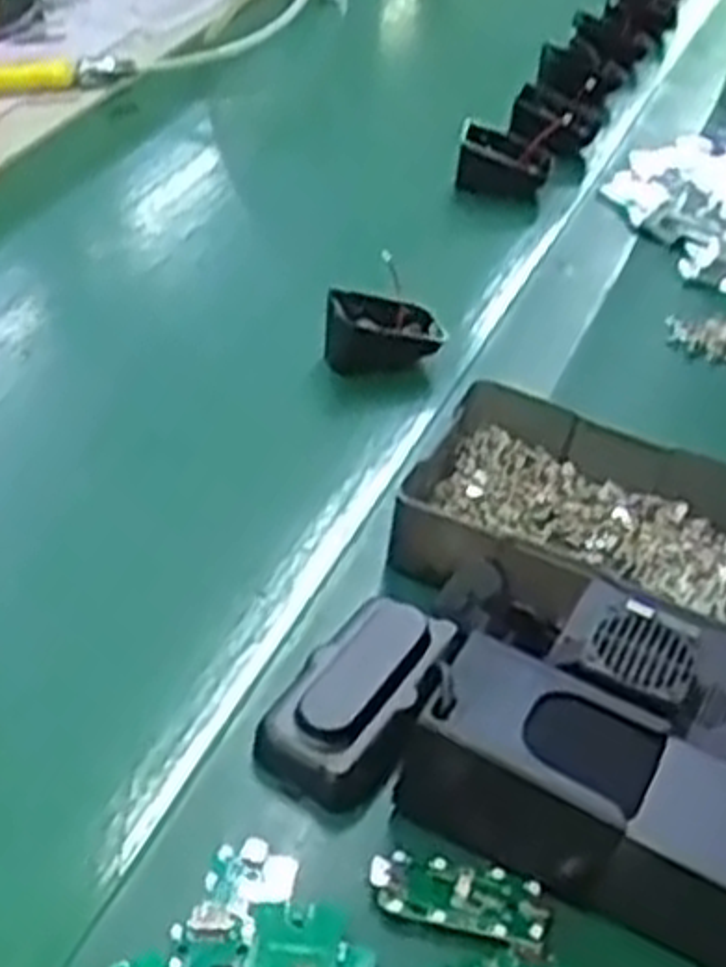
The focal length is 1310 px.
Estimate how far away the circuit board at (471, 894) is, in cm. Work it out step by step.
Edges: (368, 875), (552, 918)
Actual size ≈ 7.1 cm
Size in the image = sqrt((552 - 368)^2 + (918 - 875)^2) = 189 px
Depth = focal length * actual size / size in the image = 1310 * 7.1 / 189 = 49.2 cm
